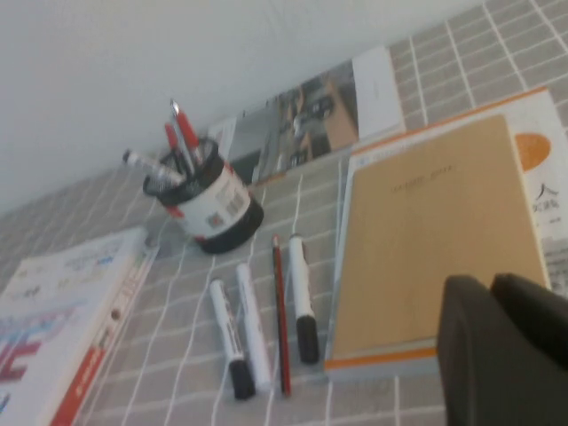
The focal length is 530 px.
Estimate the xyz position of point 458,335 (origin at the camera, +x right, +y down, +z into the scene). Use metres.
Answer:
(0.036, 0.023, 0.108)

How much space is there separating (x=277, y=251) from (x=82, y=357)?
211 mm

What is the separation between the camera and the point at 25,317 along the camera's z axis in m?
0.615

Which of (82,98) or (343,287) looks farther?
(82,98)

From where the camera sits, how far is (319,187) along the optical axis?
1.830 ft

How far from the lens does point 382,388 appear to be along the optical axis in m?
0.352

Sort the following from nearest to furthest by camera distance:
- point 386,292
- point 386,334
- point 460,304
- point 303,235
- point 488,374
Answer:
point 488,374 < point 460,304 < point 386,334 < point 386,292 < point 303,235

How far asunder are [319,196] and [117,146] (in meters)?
0.501

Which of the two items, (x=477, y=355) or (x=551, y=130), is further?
(x=551, y=130)

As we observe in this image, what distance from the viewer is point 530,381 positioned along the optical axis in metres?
0.073

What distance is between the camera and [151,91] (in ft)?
2.748

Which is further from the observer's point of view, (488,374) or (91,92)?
(91,92)

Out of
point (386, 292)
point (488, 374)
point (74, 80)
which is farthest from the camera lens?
point (74, 80)

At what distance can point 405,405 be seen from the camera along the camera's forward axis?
336 mm

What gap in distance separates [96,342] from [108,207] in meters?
0.326

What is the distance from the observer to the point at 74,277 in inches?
24.48

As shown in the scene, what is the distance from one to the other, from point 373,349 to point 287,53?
20.42 inches

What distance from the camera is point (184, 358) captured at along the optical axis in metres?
0.469

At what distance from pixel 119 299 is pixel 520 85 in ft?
1.487

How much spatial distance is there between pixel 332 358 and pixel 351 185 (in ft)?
0.600

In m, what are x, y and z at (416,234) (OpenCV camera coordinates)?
(0.103, 0.012, 0.397)

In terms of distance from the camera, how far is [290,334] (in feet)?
1.400

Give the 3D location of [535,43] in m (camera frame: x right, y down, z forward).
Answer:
(0.261, -0.177, 0.546)
